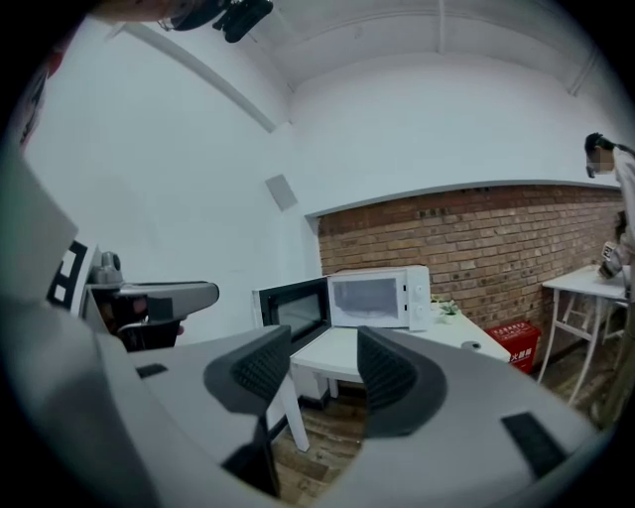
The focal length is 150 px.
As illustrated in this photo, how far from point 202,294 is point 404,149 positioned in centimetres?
109.9

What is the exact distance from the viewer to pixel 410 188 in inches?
28.79

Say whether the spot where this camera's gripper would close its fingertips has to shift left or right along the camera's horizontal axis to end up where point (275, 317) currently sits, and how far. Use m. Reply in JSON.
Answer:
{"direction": "left", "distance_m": 0.135}

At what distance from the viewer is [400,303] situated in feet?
1.76

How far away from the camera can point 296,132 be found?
1.06 metres

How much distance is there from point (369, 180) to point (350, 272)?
0.56 meters

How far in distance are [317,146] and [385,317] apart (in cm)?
118.5

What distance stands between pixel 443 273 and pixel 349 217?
0.70 metres

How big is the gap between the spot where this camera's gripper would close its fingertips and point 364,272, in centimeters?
52.7

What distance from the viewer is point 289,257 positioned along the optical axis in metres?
0.95

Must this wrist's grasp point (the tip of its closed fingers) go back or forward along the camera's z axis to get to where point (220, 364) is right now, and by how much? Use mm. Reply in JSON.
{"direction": "back", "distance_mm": 58}

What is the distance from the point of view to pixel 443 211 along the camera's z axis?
2.526 feet

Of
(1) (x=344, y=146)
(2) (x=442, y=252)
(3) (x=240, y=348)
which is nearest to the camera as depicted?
(3) (x=240, y=348)

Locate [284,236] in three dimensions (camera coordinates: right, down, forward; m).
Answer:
(-0.264, -0.105, 0.984)

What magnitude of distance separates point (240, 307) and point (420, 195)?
1202 millimetres

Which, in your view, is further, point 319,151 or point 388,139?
point 319,151

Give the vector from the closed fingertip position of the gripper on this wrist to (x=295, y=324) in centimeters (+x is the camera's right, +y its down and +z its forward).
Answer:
(-8.9, 19.2, 36.4)

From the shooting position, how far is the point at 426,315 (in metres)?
0.46

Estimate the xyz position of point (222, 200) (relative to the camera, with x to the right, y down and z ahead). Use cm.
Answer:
(-48.4, -24.6, 61.9)

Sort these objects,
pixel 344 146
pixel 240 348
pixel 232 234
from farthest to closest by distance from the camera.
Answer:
pixel 344 146, pixel 232 234, pixel 240 348

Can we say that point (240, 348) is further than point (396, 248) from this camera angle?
No

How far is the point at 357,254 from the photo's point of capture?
3.237 ft

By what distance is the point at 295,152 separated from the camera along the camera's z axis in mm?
995

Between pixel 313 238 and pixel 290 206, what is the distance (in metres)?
0.27

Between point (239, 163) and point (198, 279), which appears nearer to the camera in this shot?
point (198, 279)

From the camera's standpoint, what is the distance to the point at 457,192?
726 mm

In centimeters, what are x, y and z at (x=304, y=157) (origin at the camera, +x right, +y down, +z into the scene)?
(-14.8, -72.3, 102.3)
